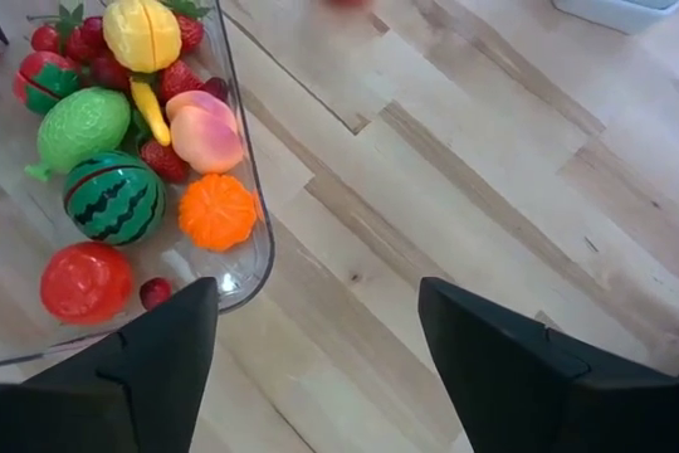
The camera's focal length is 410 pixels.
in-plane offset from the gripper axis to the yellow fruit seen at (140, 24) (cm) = 10.6 left / 8.3 up
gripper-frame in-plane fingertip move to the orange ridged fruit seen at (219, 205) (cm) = 5.8 left / 2.7 down
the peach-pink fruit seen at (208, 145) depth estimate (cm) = 27.3
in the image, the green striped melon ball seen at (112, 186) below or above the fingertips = above
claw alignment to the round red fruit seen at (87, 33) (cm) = 15.9 left / 8.1 up
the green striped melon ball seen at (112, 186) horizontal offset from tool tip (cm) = 11.7 left
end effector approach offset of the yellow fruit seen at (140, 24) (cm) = 18.7
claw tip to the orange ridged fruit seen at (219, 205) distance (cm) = 17.0
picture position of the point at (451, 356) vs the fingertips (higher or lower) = lower
